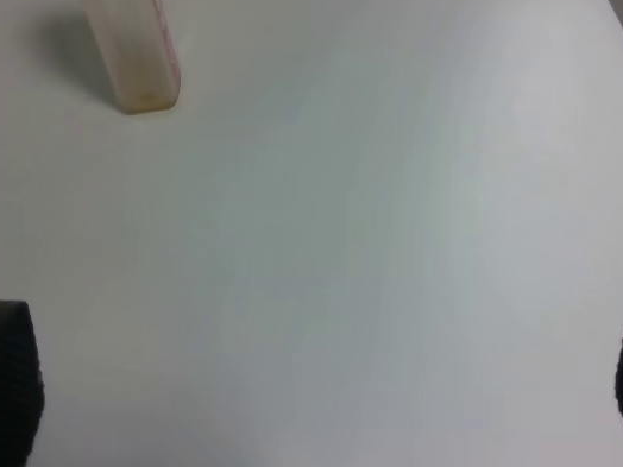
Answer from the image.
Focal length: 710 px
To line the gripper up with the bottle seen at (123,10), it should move 106 mm left and 12 mm up.
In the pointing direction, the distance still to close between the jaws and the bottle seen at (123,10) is 304 mm.
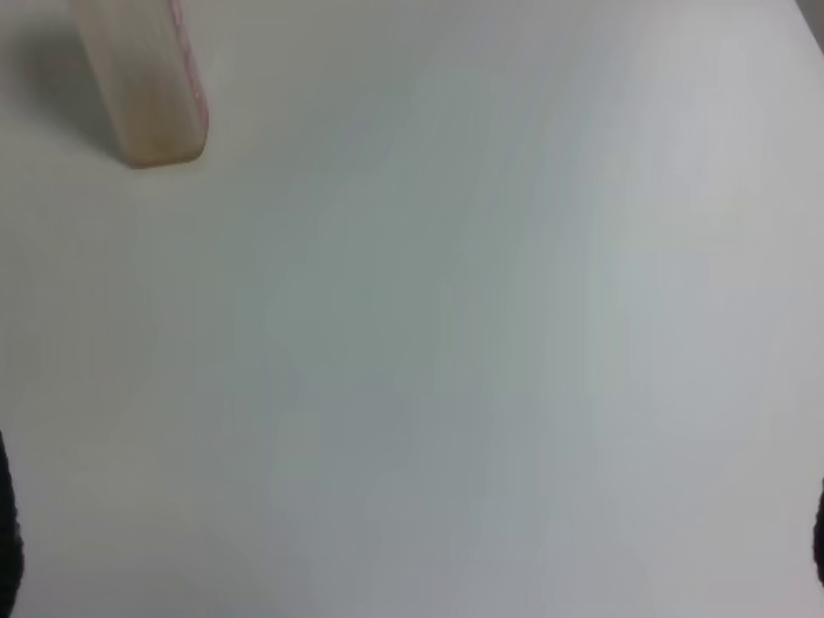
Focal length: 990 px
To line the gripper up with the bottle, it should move 107 mm left and 12 mm up.
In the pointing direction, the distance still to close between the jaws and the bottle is 304 mm.
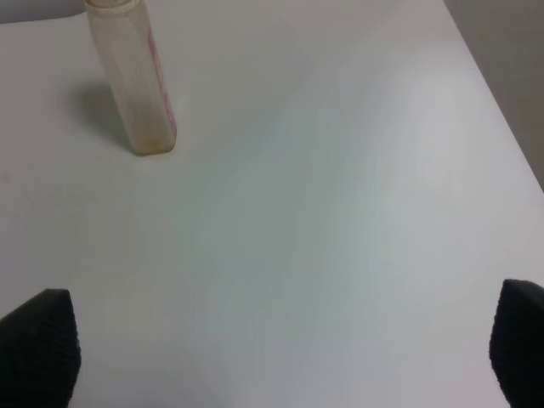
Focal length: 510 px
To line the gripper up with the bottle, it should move 106 mm left and 12 mm up.
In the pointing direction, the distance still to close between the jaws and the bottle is 304 mm.
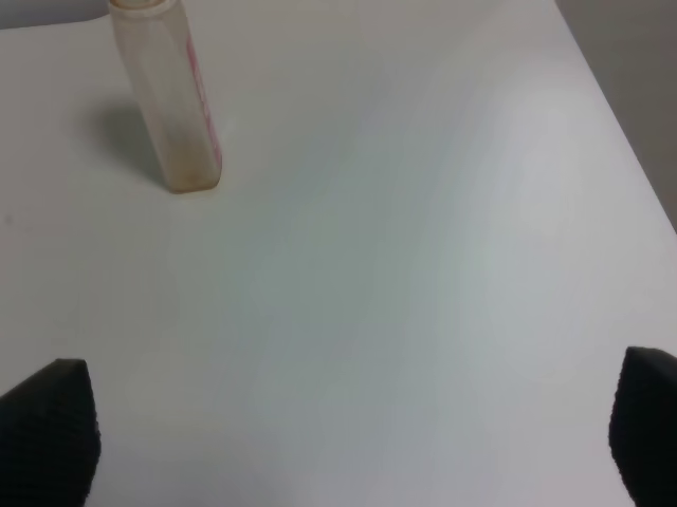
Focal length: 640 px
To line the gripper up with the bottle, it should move 105 mm left and 15 mm up.
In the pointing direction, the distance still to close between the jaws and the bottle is 303 mm.
